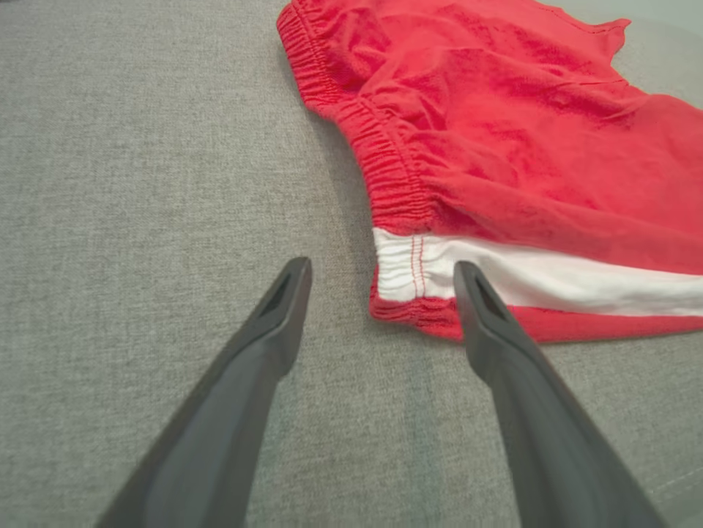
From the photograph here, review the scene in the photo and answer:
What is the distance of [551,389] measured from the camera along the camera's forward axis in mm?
64

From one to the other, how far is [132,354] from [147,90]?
4.97 inches

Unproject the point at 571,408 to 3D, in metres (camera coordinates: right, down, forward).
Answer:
(0.039, 0.025, 0.060)

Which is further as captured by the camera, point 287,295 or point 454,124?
point 454,124

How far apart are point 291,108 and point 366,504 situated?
0.17m

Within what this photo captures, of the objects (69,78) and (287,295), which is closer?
(287,295)

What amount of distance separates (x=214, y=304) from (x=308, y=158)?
0.252 feet

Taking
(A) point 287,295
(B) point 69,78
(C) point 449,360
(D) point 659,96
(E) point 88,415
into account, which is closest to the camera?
(A) point 287,295

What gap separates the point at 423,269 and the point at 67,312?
0.12 metres

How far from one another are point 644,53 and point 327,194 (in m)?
0.36

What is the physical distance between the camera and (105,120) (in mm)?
156

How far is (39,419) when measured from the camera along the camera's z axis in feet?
0.34

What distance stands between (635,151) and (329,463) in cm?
23.4

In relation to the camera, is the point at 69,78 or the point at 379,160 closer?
the point at 379,160

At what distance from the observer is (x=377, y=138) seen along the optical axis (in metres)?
0.12

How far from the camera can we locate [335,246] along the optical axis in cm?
14.2

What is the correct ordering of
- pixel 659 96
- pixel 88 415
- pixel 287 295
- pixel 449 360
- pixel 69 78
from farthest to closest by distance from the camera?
pixel 659 96 > pixel 69 78 > pixel 449 360 > pixel 88 415 > pixel 287 295

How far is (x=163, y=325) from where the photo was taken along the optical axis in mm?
121

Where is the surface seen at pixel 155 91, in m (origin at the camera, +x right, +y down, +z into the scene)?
(-0.093, -0.082, 0.170)

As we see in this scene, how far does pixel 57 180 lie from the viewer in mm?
139

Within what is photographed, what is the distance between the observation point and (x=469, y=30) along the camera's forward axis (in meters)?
0.22

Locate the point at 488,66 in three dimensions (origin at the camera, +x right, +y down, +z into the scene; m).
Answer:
(0.076, -0.110, 0.190)

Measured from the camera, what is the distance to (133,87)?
0.17 m
